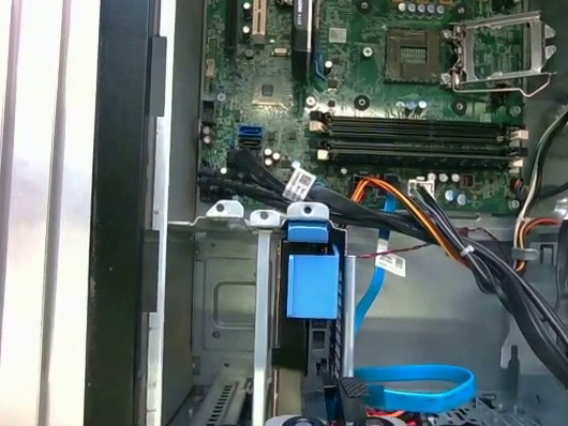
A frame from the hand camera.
### For this image, determine the depth of the motherboard near <392, 67>. (in metres) Answer in JSON.
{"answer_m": 0.324}

### Please report the distance between the lens and the disk near <314, 282>. (in metres) Answer in JSON.
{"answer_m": 0.176}

### What's the range from the camera to the spot at pixel <414, 42>, in metres? Answer in JSON.
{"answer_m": 0.325}

